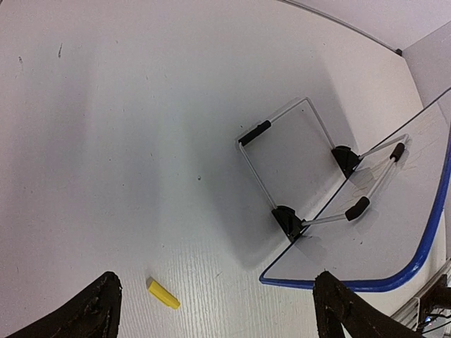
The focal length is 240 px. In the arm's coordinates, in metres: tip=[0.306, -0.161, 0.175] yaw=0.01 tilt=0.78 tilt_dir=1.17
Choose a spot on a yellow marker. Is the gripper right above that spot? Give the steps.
Yellow marker: at (156, 289)
Going straight down, the gripper lands at: (162, 248)
Gap right in the picture: about -0.008 m
Gap up in the picture: about -0.046 m
Picture right, in the arm's axes = (cos(yaw), sin(yaw)) = (cos(0.01), sin(0.01)) = (1.000, 0.010)
Picture up, in the arm's axes = (-sin(yaw), cos(yaw)) = (-0.010, 1.000)
Move = gap right * picture right + gap up * picture up = -0.008 * (1.000, 0.010) + (-0.046) * (-0.010, 1.000) = (-0.008, -0.046) m
Target = tip + move = (0.306, -0.161) + (-0.008, -0.046) = (0.298, -0.207) m
Distance to move = sqrt((-0.008)^2 + (-0.046)^2) = 0.047 m
Lined up (within 0.02 m)? 0.047 >= 0.02, so no
